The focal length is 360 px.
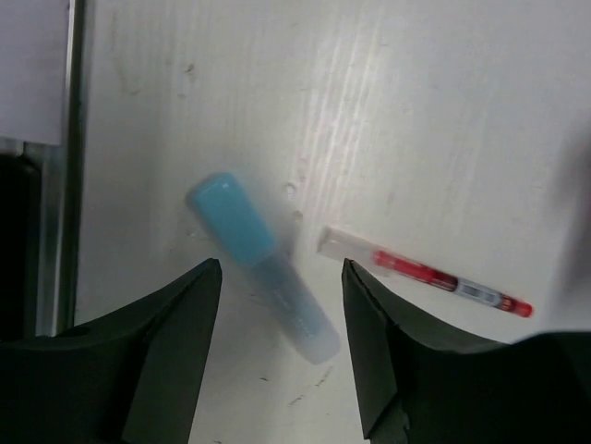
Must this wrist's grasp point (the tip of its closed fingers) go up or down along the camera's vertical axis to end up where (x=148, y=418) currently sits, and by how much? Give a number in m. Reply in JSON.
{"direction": "down", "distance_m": 0.025}

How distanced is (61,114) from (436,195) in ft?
0.627

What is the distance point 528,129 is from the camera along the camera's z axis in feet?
0.654

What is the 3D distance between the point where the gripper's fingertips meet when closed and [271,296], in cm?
5.6

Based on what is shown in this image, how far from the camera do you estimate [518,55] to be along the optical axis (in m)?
0.188

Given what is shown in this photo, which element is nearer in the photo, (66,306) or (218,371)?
(66,306)

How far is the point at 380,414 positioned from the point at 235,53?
0.158 meters

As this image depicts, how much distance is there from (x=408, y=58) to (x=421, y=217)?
0.274 ft

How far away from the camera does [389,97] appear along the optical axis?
0.603 feet

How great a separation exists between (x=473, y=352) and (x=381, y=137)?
160 mm

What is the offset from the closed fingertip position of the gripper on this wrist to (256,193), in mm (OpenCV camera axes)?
(-14, -34, 36)

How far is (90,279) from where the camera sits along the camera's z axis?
0.603ft

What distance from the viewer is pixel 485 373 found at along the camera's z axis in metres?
0.045

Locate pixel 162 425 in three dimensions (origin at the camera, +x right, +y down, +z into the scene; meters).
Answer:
(-0.032, 0.047, 0.086)

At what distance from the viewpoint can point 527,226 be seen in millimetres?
215

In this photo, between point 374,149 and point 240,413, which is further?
point 240,413

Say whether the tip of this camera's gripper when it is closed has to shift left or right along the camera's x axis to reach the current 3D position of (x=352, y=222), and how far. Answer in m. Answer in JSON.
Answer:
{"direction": "right", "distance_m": 0.037}

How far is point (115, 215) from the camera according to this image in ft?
0.584

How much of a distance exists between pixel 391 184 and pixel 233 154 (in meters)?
0.085

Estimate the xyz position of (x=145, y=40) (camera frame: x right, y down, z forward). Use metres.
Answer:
(-0.068, -0.084, 0.161)

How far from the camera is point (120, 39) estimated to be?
16.0 centimetres

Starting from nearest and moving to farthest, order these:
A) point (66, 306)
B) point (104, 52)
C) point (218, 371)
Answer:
point (104, 52) → point (66, 306) → point (218, 371)

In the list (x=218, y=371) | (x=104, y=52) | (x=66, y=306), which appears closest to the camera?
(x=104, y=52)

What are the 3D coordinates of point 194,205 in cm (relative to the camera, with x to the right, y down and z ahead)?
(-5.1, -1.1, 18.1)

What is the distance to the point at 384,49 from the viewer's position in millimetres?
178

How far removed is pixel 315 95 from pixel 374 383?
5.36 inches
